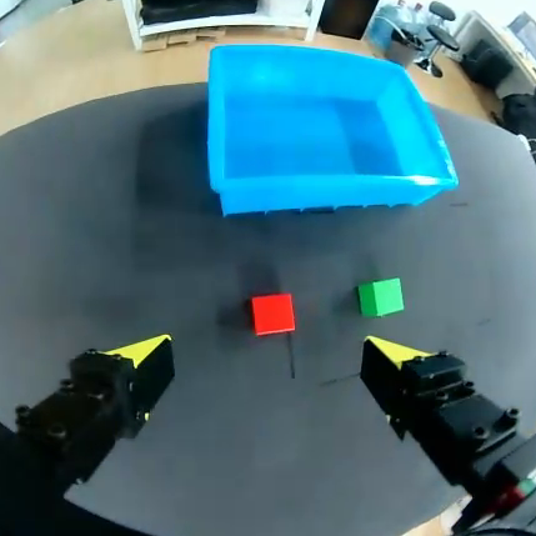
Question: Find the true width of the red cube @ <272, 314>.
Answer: roughly 3.4 cm

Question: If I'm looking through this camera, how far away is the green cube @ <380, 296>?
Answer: 20.8 cm or so.

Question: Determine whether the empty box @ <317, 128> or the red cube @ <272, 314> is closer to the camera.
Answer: The red cube is closer.

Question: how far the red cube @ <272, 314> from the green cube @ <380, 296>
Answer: Roughly 9.4 cm.

